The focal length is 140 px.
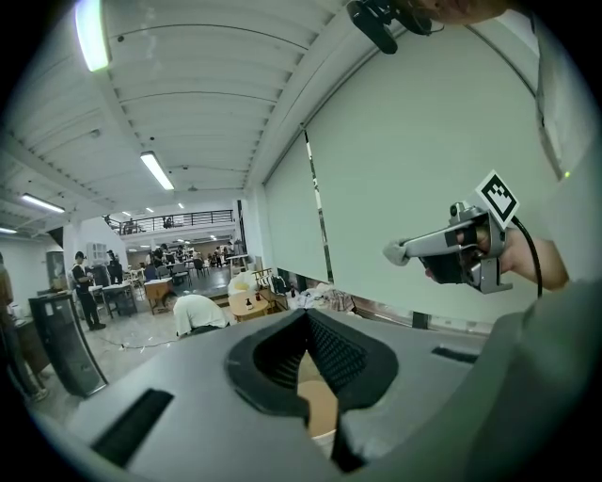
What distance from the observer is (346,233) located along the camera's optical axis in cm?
121.8

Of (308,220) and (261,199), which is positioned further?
(261,199)

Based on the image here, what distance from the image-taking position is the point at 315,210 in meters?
1.532

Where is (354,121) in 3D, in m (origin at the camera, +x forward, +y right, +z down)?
(0.935, 0.431, -0.974)

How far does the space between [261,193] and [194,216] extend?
3773 millimetres

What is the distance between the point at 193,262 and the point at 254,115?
5.529 m

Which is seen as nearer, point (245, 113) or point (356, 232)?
point (356, 232)

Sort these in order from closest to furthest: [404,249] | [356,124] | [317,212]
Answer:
[404,249], [356,124], [317,212]

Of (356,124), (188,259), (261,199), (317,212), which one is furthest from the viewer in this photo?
(188,259)

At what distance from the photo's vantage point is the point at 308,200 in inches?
63.55

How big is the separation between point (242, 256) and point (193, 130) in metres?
3.270

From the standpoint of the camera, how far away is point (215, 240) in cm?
521.7

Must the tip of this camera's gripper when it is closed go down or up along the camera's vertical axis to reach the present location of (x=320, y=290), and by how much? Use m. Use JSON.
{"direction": "down", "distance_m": 0.495}

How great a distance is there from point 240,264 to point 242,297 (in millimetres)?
2115

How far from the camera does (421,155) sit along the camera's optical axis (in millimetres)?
610

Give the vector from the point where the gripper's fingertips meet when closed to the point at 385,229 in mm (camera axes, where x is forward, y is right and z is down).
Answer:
(800, 574, -128)

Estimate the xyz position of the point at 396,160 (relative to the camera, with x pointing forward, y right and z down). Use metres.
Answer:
(0.751, 0.613, -0.515)

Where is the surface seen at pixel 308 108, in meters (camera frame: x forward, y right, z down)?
(1.239, 0.069, -1.449)

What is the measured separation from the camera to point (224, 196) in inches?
137.74

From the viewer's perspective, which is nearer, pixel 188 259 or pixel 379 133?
pixel 379 133

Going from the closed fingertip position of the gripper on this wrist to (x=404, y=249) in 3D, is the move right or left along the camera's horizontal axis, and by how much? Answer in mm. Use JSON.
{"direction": "right", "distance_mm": 140}

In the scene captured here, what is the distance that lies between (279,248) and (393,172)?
2131mm

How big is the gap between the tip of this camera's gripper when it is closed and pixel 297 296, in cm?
215.0

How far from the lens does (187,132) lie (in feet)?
4.397

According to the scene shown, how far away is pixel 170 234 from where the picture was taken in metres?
4.360

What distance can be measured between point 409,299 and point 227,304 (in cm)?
339.0

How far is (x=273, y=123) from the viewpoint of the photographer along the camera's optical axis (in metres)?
1.550
